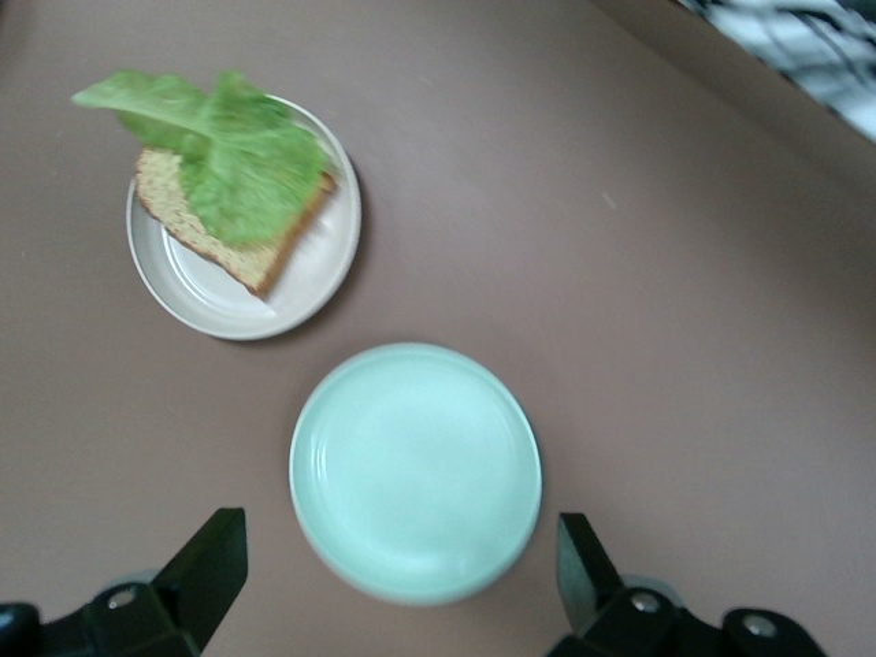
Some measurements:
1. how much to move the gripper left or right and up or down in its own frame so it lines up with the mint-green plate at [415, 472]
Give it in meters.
0.008 m to the left / 0.086 m down
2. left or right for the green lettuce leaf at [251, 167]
Left
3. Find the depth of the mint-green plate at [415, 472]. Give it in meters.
0.430 m
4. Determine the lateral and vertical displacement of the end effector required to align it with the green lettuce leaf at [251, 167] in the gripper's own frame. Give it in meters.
0.131 m to the left / 0.155 m up
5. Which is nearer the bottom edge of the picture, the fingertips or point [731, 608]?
Point [731, 608]
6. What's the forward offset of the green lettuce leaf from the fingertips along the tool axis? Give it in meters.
0.259 m
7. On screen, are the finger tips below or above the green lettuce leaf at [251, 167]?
Below
